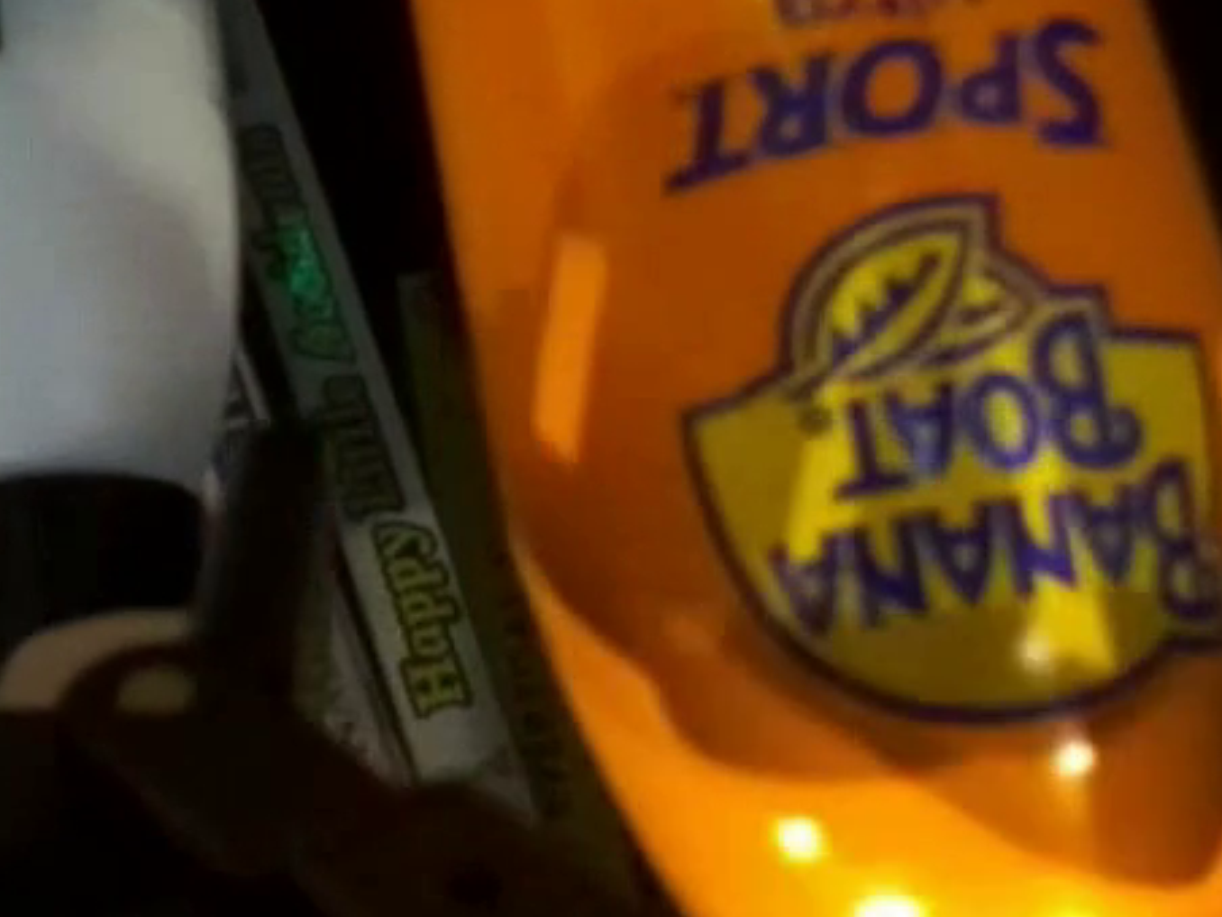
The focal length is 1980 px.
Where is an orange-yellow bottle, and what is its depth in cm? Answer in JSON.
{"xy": [869, 393], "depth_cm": 12.8}
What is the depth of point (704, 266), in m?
0.134
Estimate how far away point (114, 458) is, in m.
0.160
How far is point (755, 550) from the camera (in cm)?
12.9
